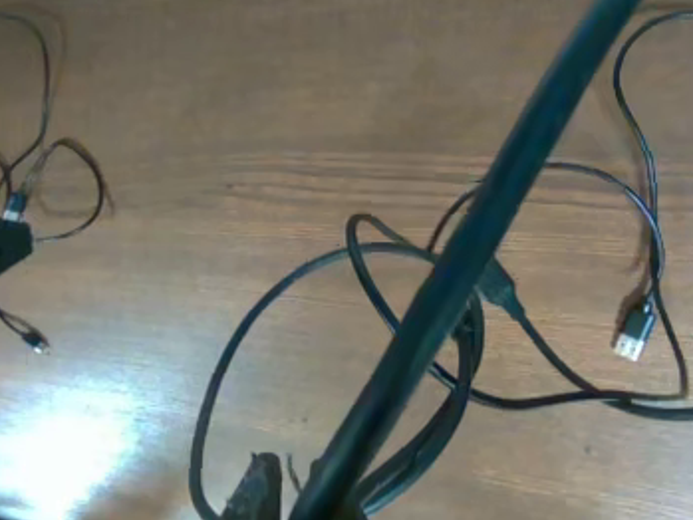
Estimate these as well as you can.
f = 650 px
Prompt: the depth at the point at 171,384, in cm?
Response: 52.2 cm

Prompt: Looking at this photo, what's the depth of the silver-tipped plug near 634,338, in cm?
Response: 39.1 cm

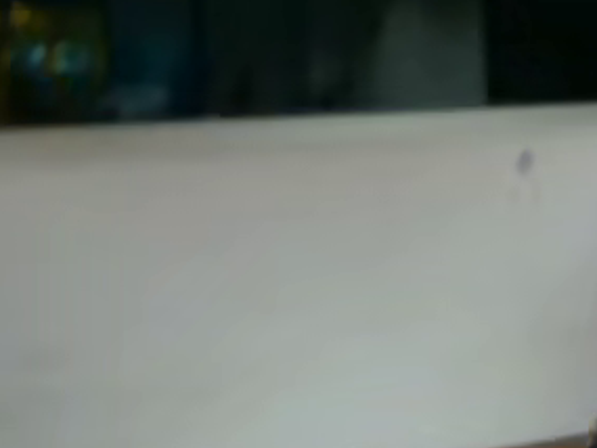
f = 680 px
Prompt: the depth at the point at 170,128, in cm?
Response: 65.1 cm

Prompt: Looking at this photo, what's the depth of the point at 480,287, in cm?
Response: 77.3 cm

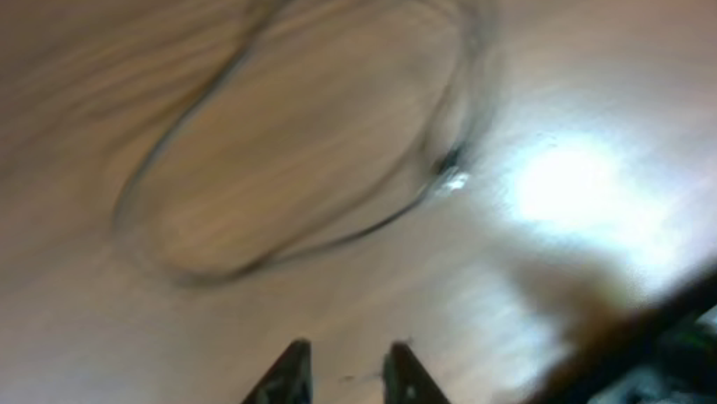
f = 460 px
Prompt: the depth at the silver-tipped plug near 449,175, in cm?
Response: 30.0 cm

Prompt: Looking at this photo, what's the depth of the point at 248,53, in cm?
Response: 25.7 cm

